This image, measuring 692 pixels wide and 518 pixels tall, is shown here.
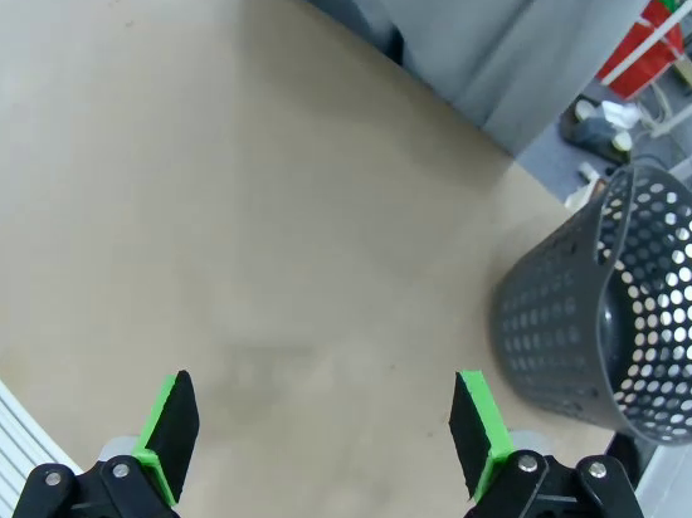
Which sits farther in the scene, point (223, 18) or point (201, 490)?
point (223, 18)

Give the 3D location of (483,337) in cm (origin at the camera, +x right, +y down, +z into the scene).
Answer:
(15.2, 8.6, 48.3)

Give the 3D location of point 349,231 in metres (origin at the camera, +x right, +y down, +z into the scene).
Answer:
(0.003, -0.028, 0.481)

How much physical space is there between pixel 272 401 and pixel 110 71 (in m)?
0.43

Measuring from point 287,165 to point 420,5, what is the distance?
0.752 ft

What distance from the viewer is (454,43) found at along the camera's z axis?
0.45 meters

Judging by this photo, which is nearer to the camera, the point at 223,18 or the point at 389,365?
the point at 389,365

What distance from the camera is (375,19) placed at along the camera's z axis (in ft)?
1.67

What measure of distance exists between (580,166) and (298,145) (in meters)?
1.65

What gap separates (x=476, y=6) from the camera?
1.283 ft

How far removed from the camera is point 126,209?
44.0 centimetres

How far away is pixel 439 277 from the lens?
48.8 cm

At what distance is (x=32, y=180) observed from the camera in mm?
425

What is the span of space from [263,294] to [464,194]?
257mm

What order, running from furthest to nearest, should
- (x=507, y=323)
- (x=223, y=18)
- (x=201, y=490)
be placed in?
(x=223, y=18)
(x=507, y=323)
(x=201, y=490)

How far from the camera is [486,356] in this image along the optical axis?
47.8 centimetres

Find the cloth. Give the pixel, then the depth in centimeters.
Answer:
(521, 18), 36.9 centimeters

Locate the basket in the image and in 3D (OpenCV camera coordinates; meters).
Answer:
(634, 321), at (0.363, 0.078, 0.489)

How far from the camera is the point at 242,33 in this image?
1.693ft
